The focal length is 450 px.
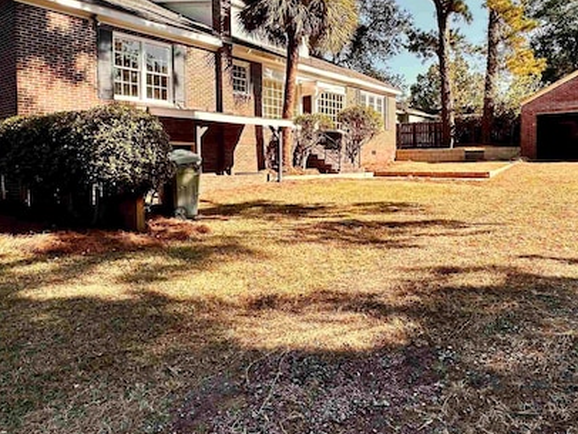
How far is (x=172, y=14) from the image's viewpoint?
14.9m

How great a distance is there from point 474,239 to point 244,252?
317 cm

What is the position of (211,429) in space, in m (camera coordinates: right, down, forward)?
(-0.39, 1.07, 2.38)

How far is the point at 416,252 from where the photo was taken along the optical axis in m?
5.67

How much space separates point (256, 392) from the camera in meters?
2.71

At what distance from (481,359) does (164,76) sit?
11.7 m

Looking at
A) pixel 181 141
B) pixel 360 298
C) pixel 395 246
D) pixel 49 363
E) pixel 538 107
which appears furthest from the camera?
pixel 538 107

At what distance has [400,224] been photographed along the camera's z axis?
7475 mm

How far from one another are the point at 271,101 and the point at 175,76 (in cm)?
457

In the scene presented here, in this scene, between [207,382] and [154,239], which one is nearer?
[207,382]

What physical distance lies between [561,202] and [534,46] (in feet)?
110

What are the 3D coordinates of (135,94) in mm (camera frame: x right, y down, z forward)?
(-4091, -3313, 11858)

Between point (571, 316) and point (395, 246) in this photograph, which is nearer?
point (571, 316)

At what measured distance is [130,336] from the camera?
139 inches

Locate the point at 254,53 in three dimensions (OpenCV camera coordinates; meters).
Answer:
(-1.17, -5.60, 14.77)

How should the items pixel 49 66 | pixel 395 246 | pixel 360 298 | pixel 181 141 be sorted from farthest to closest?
pixel 181 141 > pixel 49 66 > pixel 395 246 > pixel 360 298

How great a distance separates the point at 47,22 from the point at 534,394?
37.4 feet

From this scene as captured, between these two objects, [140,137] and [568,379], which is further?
[140,137]

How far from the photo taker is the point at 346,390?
2667mm

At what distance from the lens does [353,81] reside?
19553 mm

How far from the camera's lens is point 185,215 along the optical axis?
27.6ft

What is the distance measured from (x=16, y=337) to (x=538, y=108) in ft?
69.6

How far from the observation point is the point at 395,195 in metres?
10.4
